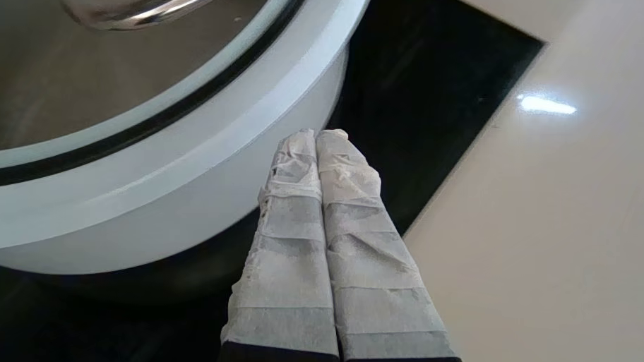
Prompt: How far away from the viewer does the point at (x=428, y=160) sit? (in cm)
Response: 31 centimeters

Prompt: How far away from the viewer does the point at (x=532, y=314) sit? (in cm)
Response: 28 centimeters

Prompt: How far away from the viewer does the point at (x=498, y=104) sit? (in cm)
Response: 33 centimeters

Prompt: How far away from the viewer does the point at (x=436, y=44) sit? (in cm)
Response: 35 centimeters

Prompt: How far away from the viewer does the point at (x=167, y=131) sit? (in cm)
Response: 16 centimeters

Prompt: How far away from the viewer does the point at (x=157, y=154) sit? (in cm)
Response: 16 centimeters

